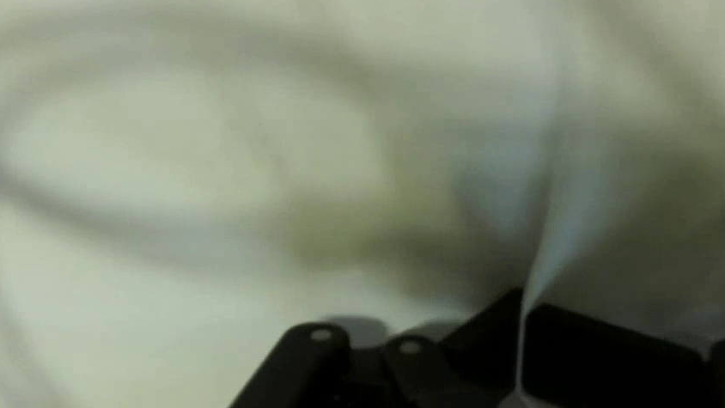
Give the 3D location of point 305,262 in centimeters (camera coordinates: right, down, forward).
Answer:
(-1.3, 1.4, 15.0)

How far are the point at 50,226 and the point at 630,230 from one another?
13.3 centimetres

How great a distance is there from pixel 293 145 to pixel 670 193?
0.281 feet

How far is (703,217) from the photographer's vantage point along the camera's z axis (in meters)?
0.14

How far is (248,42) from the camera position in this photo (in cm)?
13.4

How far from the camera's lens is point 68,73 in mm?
140

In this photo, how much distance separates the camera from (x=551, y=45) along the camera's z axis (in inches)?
5.15

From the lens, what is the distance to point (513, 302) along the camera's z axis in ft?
0.47

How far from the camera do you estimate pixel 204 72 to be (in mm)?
137

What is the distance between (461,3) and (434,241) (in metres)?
0.05

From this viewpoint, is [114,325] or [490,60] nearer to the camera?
[490,60]

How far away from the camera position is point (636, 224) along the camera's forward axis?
142mm

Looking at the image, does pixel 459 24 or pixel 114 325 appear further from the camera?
pixel 114 325

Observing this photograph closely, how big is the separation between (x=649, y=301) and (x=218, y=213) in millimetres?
104

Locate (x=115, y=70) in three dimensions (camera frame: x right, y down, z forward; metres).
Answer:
(-0.052, -0.028, 0.138)

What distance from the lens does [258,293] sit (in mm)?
152

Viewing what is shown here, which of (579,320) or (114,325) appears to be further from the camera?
(114,325)

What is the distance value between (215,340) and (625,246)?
0.10 metres

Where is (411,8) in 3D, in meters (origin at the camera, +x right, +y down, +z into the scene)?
(0.010, -0.040, 0.130)

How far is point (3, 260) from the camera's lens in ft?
0.50

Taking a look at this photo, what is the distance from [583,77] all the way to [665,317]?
0.202ft
